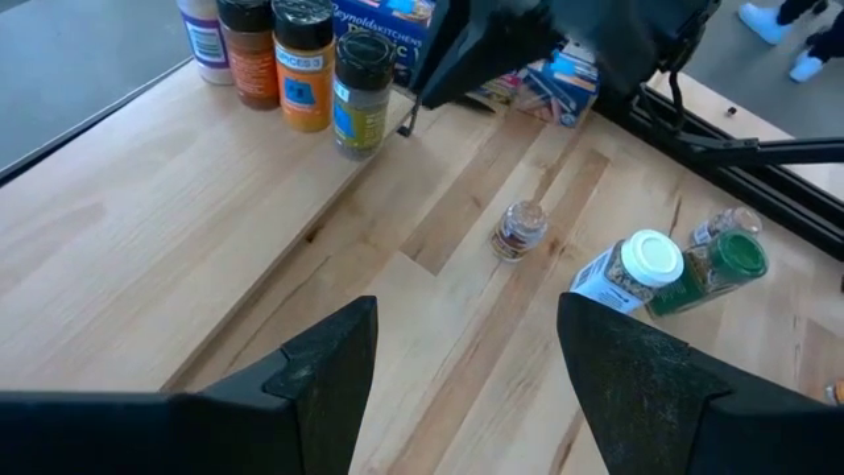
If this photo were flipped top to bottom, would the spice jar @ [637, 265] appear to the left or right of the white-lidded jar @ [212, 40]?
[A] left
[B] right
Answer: B
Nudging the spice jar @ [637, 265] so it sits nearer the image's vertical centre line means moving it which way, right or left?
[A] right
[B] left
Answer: B
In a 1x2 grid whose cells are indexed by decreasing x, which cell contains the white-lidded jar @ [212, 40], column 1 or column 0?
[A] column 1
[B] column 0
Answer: A
